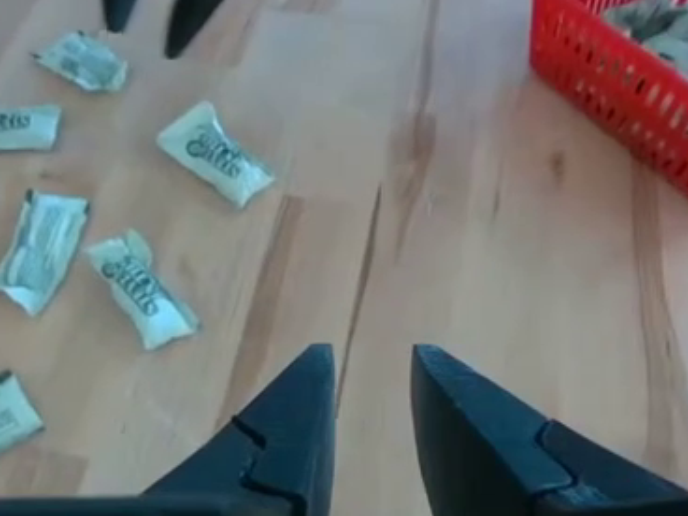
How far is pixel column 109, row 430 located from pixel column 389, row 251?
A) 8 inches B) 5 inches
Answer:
B) 5 inches
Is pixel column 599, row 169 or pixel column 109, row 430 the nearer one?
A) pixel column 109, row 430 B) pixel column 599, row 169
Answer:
A) pixel column 109, row 430
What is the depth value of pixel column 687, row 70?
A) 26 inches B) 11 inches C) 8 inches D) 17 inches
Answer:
B) 11 inches
